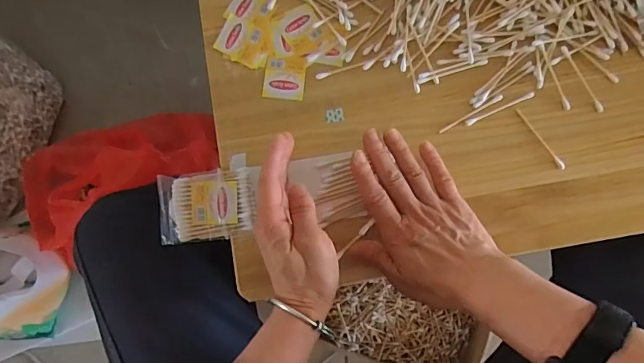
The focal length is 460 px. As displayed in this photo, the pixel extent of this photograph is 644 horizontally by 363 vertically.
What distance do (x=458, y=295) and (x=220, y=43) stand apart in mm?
323

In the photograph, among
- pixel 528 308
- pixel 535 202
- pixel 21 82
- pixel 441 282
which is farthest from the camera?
pixel 21 82

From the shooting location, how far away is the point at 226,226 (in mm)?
430

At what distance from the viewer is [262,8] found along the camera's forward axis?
46.4 cm

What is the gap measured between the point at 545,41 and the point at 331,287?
12.28 inches

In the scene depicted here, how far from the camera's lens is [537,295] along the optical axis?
33.3cm

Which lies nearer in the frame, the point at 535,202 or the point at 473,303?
the point at 473,303

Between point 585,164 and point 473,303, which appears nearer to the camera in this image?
point 473,303

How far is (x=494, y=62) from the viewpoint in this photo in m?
0.445

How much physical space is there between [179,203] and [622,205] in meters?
0.412

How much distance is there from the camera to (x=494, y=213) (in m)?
0.426

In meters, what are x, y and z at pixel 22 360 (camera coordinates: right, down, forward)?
(-0.596, 0.357, 0.919)

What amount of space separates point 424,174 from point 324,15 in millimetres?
188

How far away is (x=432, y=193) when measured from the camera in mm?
406

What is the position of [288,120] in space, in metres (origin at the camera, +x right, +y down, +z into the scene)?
(-0.032, -0.059, 0.450)

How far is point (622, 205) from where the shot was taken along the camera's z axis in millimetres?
428

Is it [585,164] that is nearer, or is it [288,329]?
[288,329]

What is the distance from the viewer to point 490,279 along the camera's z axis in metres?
0.354

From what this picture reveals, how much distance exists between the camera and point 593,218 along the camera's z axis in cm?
42.6

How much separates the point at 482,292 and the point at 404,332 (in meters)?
0.549

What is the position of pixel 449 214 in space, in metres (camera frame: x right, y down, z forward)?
(0.110, 0.028, 0.399)

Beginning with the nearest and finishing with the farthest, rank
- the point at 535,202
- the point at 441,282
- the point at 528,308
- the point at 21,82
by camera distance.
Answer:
the point at 528,308 < the point at 441,282 < the point at 535,202 < the point at 21,82

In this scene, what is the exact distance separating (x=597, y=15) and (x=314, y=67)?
277mm
